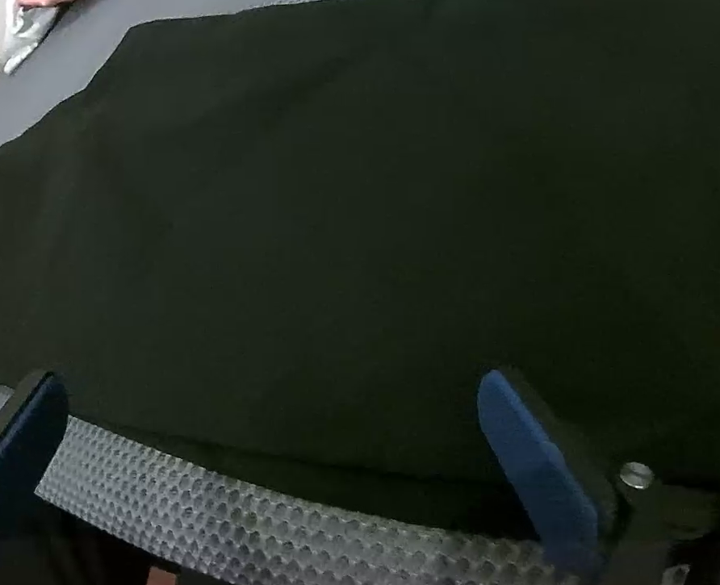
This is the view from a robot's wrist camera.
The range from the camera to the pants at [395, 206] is 15.0cm.
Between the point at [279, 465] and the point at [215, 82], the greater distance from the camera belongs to the point at [215, 82].
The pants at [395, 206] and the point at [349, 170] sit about 2.4cm from each other.
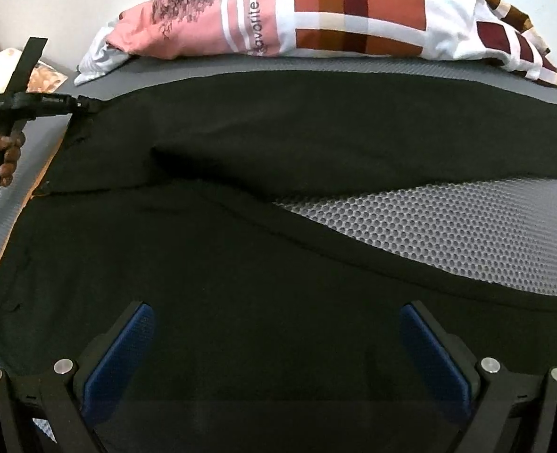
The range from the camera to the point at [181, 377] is 14.6cm.
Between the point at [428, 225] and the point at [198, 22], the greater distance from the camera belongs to the point at [198, 22].
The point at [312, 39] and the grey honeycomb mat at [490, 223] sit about 28.7cm from each other.
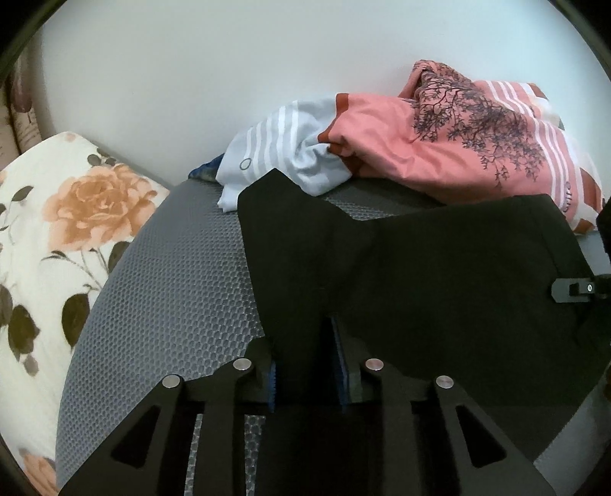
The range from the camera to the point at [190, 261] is 19.4cm.
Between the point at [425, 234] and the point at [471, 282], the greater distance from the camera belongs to the point at [425, 234].
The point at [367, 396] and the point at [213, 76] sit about 40.9cm from each other.
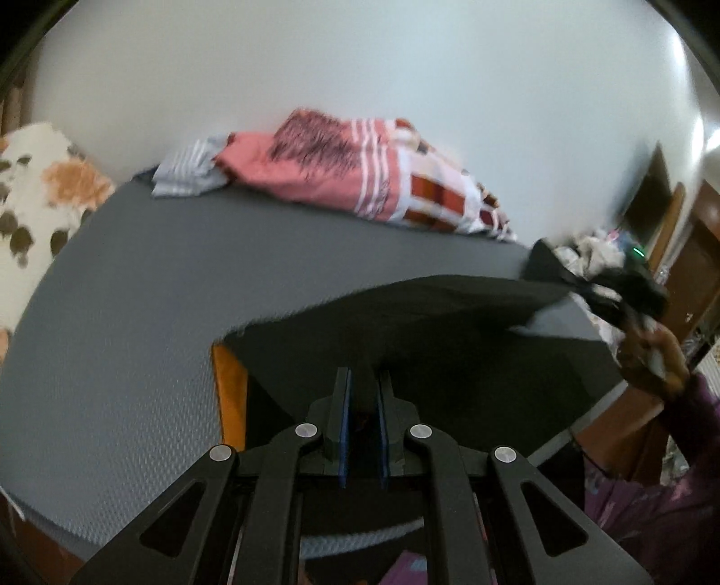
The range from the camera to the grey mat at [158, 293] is 24.9cm.
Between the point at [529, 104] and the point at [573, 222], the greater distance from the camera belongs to the point at [573, 222].
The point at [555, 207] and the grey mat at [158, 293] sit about 127.6cm from each other.
